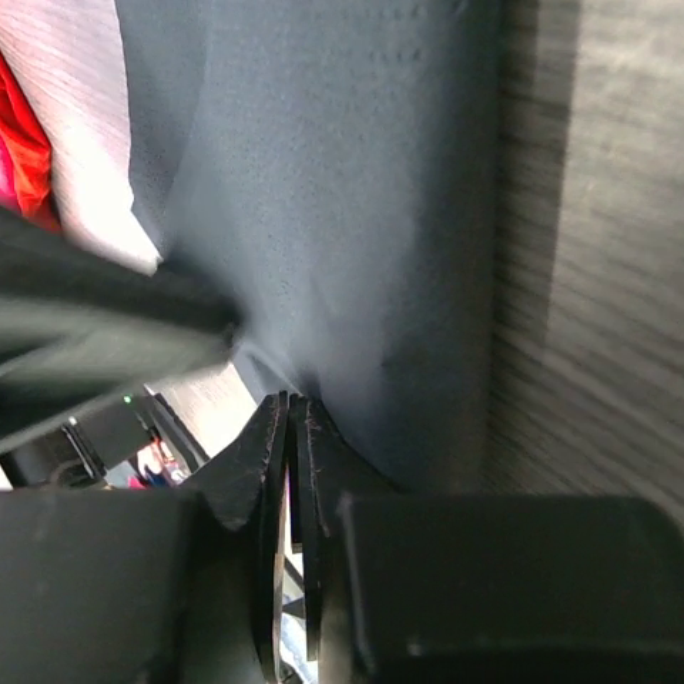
Question: For the dark sheet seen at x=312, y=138, what's the left/right correction for the gripper?
Answer: Right 0.4cm

